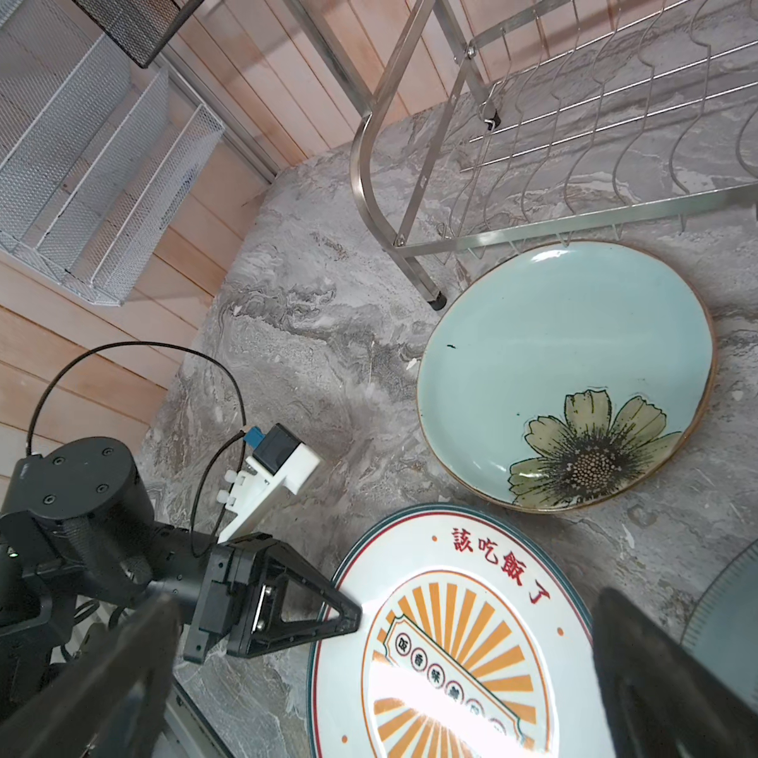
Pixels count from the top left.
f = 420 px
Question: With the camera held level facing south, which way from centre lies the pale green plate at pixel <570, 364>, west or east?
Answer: West

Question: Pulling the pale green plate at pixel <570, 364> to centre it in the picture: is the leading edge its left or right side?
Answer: Left

